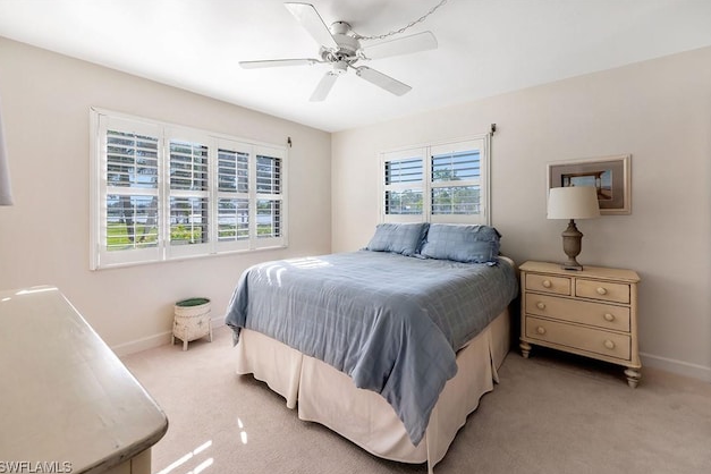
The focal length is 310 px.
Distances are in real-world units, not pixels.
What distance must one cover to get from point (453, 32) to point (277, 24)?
47.0 inches

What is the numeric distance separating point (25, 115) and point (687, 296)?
5.22m

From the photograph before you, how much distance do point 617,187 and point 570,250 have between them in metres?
0.68

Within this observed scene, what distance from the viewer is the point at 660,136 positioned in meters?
2.50

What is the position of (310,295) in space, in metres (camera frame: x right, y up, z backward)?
(-0.28, -0.36, -1.94)

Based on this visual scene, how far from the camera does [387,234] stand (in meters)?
3.51

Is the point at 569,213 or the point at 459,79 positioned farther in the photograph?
the point at 459,79

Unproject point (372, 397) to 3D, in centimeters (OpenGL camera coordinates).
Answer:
(9, -84, -164)

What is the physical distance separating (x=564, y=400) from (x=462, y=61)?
2.64 meters

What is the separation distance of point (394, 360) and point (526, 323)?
1.78 metres

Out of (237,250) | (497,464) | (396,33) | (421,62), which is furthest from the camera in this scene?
(237,250)

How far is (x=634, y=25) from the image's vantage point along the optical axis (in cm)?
210

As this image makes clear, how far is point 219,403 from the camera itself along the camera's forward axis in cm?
210

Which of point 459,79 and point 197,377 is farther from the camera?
point 459,79

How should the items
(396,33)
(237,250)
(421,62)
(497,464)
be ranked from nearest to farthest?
(497,464), (396,33), (421,62), (237,250)

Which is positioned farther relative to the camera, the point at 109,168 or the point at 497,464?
the point at 109,168

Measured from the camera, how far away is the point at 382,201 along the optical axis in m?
4.19

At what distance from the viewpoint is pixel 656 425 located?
6.07 ft

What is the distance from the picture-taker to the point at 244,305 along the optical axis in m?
2.38

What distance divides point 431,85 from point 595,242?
2071 millimetres

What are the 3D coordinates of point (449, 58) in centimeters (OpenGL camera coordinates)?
(76, 143, -252)

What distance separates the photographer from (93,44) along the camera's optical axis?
7.71ft

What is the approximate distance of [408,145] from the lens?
12.9 ft
